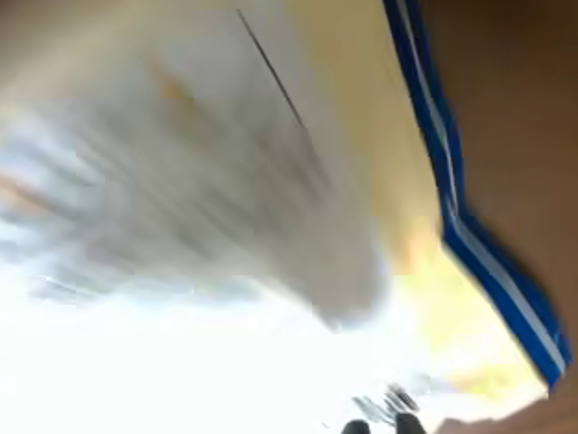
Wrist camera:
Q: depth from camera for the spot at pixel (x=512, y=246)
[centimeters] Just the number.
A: 15.5
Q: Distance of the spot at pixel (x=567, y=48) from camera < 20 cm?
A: yes
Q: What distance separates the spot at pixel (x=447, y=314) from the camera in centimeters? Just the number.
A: 15.7
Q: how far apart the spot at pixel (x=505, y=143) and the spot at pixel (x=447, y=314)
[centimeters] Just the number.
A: 4.8
